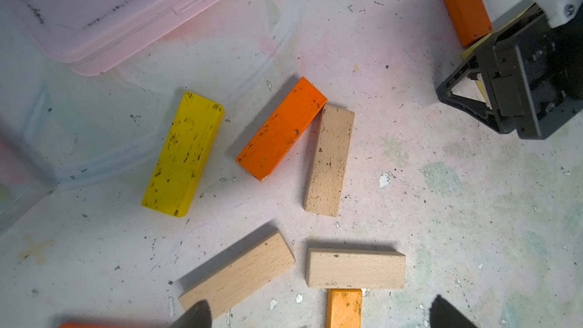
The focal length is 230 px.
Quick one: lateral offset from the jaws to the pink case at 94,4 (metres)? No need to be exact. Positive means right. -0.15
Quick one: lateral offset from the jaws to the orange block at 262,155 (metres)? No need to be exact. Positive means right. -0.05
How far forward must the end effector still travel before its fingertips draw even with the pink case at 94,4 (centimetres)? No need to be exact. 13
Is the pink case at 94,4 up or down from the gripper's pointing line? up
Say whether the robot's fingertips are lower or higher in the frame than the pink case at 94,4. lower
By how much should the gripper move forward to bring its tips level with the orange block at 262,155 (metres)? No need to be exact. 0.11
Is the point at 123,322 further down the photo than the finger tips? yes
